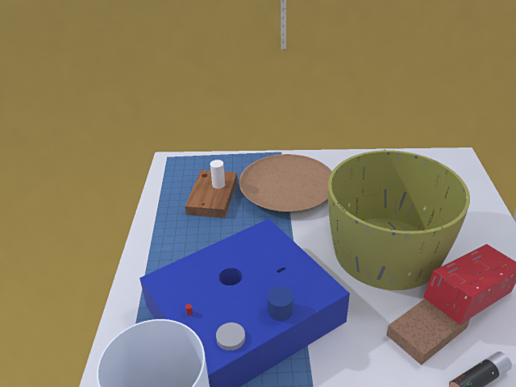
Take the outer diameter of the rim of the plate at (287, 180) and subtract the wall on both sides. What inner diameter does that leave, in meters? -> Approximately 0.15 m.
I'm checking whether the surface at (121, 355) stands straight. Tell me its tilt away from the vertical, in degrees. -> Approximately 0 deg.
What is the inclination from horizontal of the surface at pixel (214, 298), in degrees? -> Approximately 0 deg.
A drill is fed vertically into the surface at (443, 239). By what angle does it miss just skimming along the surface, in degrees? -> Approximately 4 deg.
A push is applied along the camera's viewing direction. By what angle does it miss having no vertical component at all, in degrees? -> Approximately 37 deg.
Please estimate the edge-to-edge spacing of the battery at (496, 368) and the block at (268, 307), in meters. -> Approximately 0.13 m.
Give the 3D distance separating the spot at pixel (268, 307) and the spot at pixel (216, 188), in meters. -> Approximately 0.29 m.
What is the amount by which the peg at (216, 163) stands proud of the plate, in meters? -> Approximately 0.04 m.
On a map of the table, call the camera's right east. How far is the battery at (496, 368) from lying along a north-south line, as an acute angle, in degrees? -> Approximately 62 deg.
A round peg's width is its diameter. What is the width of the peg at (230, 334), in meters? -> Approximately 0.03 m.
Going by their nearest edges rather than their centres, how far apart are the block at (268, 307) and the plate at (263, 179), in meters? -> Approximately 0.06 m.
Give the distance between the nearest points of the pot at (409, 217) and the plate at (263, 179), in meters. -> Approximately 0.04 m.
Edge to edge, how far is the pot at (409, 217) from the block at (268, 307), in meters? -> Approximately 0.04 m.
